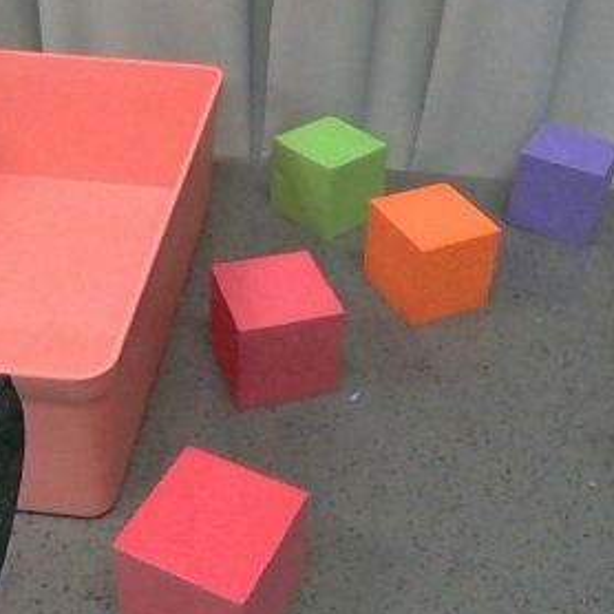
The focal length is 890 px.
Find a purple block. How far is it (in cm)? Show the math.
Position in the image: (568, 164)
Opposite edges: (544, 235), (578, 130)
Size in pixels = √((578 - 544)² + (235 - 130)²) = 110 px
Physical size ≈ 8.2 cm
Depth = focal length × physical size / size in pixels = 890 × 8.2 / 110 = 66.3 cm
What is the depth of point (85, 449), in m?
0.387
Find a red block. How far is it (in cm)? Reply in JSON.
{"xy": [208, 555], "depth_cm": 34.0}
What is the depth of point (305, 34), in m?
0.660
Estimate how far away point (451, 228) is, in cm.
54.8
